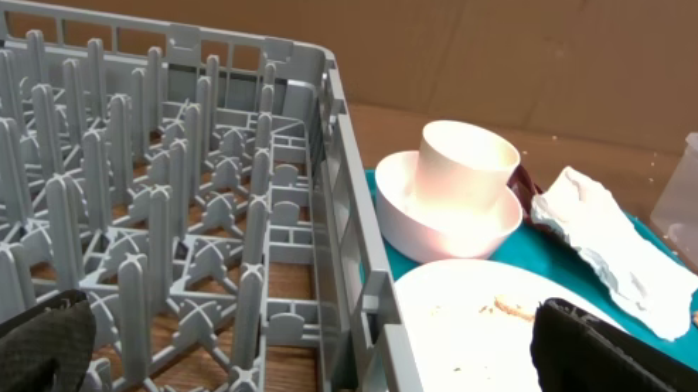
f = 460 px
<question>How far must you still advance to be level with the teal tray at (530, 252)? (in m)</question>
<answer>0.248 m.</answer>
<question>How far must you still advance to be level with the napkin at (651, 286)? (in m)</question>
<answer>0.201 m.</answer>
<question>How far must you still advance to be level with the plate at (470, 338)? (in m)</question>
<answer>0.142 m.</answer>
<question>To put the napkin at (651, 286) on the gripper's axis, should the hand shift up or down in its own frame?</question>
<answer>Down.</answer>
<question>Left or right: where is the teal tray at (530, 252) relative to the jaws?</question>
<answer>Right.</answer>
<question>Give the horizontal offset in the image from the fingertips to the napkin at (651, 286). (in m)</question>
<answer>Right 0.261 m.</answer>
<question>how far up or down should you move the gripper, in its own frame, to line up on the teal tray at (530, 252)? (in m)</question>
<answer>Down 0.178 m.</answer>
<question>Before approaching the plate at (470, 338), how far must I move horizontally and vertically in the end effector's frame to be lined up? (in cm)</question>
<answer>Right 10.1 cm, down 16.5 cm.</answer>
